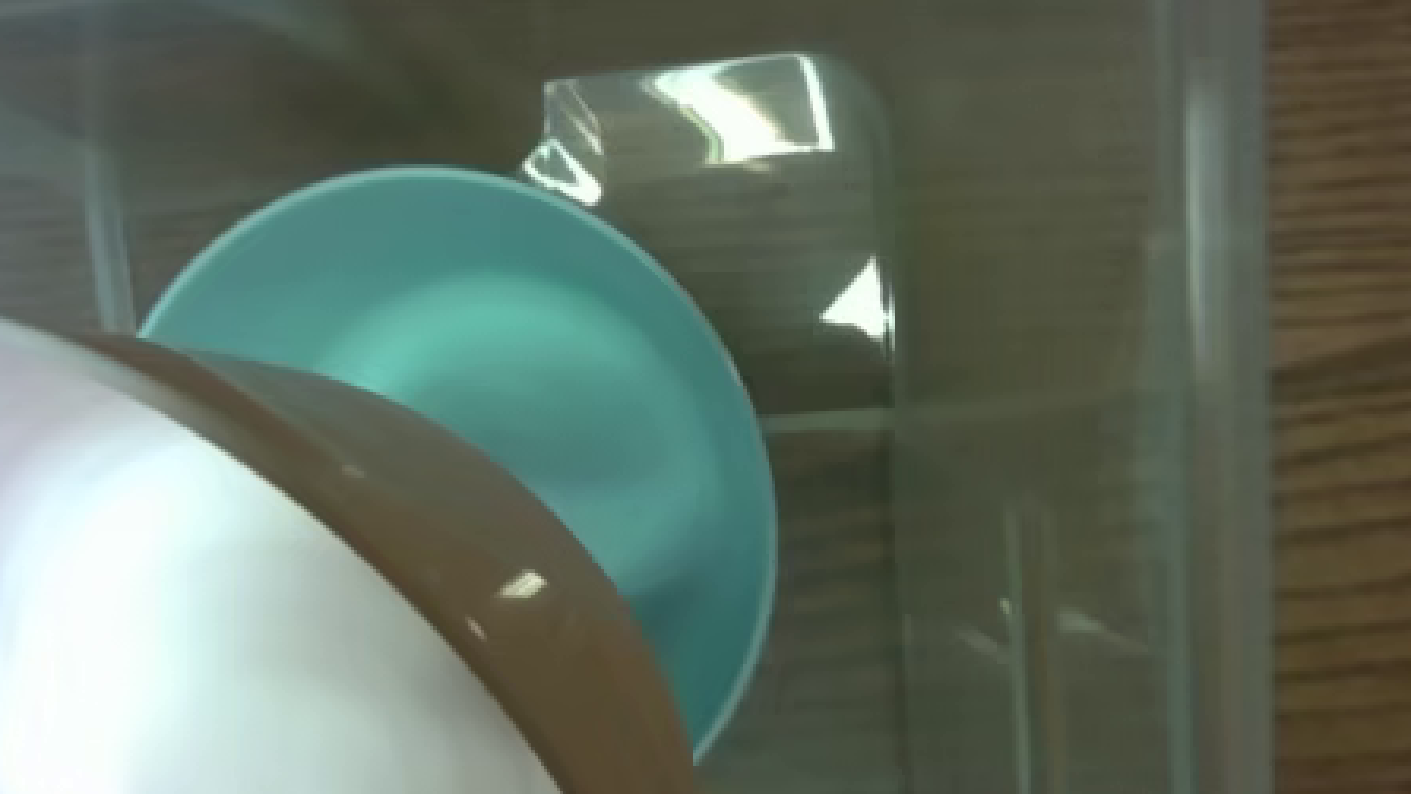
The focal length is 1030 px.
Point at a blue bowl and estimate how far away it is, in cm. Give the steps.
Position in the image: (428, 286)
Endpoints: (276, 204), (773, 580)
Size in pixels = √((773 - 276)² + (580 - 204)²) = 623 px
Physical size ≈ 10.3 cm
Depth = focal length × physical size / size in pixels = 1030 × 10.3 / 623 = 17.0 cm
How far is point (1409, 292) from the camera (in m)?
0.20
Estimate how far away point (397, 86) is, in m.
0.22
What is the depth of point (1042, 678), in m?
0.22
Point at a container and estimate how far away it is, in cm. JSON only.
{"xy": [922, 150], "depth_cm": 21.0}
